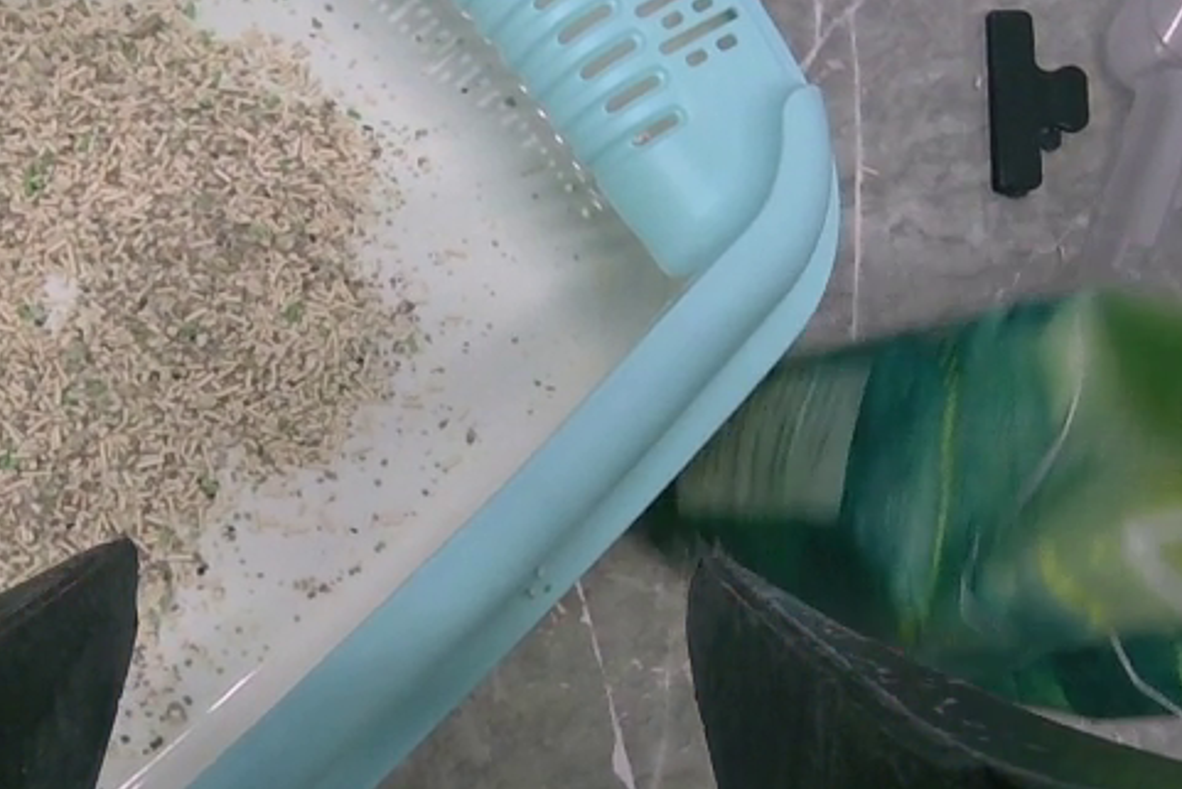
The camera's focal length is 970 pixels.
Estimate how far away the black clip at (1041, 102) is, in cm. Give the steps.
Actual span ~ 4.9 cm
Endpoints: (990, 104), (1088, 101)
Span in the image = sqrt((1088 - 990)**2 + (104 - 101)**2) = 98 px
Distance = focal length * actual span / span in the image = 970 * 4.9 / 98 = 48.5 cm
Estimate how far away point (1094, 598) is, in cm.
23.2
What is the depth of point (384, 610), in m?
0.19
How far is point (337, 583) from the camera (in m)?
0.34
